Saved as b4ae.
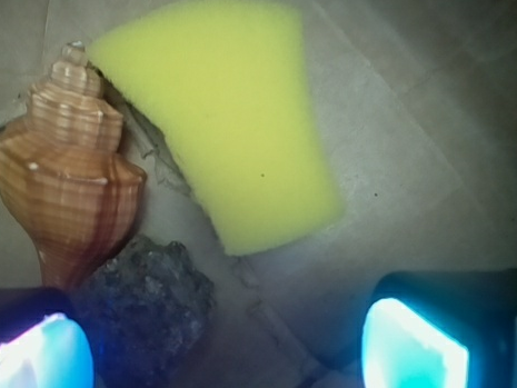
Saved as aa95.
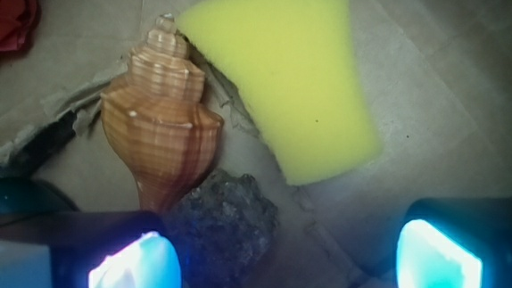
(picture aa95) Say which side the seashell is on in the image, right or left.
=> Left
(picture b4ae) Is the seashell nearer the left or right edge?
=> Left
